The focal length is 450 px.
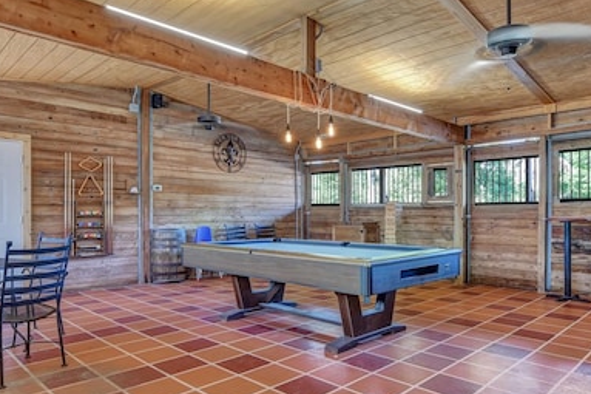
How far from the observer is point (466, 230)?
736cm

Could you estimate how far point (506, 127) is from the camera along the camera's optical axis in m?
6.93

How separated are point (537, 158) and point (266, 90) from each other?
15.4ft

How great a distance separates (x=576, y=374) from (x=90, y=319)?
4.59 meters

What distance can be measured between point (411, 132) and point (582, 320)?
3.11 m

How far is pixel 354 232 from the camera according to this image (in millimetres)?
8056

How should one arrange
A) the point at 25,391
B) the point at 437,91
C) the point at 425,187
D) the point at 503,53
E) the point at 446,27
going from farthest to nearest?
the point at 425,187
the point at 437,91
the point at 446,27
the point at 503,53
the point at 25,391

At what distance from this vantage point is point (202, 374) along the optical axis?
10.5 ft

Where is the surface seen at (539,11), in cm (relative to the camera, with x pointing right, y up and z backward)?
(215, 163, -399)

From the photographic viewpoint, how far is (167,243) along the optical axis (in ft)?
24.9

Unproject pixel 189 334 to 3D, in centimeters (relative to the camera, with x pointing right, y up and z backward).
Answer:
(-102, -132, -426)

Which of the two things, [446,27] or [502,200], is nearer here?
[446,27]

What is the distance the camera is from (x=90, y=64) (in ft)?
18.7

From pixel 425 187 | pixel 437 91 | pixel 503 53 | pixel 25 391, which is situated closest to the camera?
pixel 25 391

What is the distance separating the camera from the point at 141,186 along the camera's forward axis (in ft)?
24.2

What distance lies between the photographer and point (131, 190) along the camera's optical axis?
7.26 meters

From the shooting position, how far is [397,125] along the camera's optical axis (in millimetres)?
5960

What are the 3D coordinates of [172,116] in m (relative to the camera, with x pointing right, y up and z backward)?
(-2.11, 1.37, -7.78)

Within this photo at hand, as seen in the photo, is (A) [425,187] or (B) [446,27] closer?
(B) [446,27]

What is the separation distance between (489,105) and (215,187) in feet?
15.9

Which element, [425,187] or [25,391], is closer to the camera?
[25,391]

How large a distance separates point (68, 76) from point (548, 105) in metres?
6.70

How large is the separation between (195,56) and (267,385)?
257 centimetres
